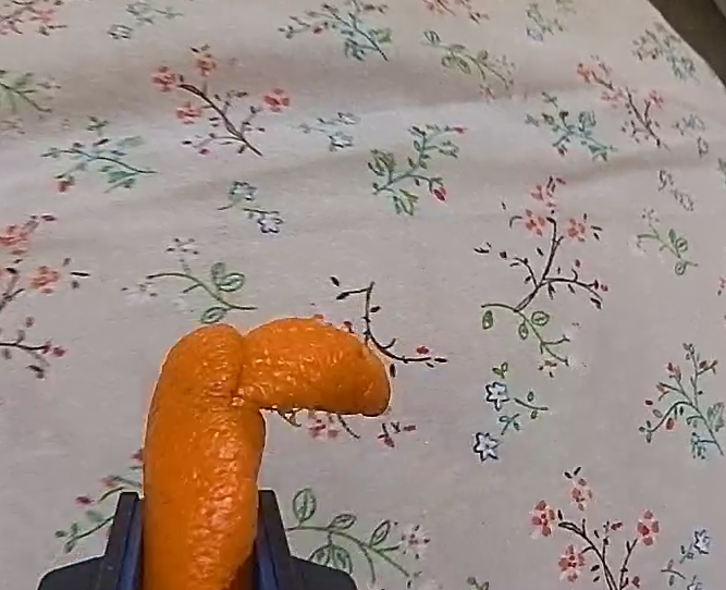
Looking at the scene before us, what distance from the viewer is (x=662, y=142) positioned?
0.31 m

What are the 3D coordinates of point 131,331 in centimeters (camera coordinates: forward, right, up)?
(19.9, -7.2, -1.1)

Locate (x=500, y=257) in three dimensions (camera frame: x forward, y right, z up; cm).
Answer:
(24.9, 5.2, 1.4)

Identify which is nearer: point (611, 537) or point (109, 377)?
point (109, 377)

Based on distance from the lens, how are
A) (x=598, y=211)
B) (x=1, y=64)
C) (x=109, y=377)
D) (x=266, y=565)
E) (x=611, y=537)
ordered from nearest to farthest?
1. (x=266, y=565)
2. (x=109, y=377)
3. (x=611, y=537)
4. (x=1, y=64)
5. (x=598, y=211)

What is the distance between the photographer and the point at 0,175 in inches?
8.40

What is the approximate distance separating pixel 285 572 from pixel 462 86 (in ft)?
0.79

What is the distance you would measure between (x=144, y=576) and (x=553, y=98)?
0.908 feet

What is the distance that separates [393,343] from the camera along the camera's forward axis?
22.1 cm

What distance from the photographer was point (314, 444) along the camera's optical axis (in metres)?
0.20

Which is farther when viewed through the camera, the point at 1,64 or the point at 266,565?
the point at 1,64

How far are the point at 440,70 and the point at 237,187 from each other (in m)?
0.11

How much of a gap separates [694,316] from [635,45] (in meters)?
0.17

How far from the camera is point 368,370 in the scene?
5.18 inches

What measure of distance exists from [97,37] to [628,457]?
0.866 feet

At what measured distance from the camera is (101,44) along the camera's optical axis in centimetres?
24.8

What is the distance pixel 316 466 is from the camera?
19.6 cm

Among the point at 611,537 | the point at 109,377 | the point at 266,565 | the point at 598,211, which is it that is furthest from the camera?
the point at 598,211

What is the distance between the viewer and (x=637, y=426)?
23.3 cm

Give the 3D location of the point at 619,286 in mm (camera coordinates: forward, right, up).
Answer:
(260, 106, 5)

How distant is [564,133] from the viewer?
28.9 centimetres

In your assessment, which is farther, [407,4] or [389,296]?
[407,4]

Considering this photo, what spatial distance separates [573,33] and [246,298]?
24.1cm
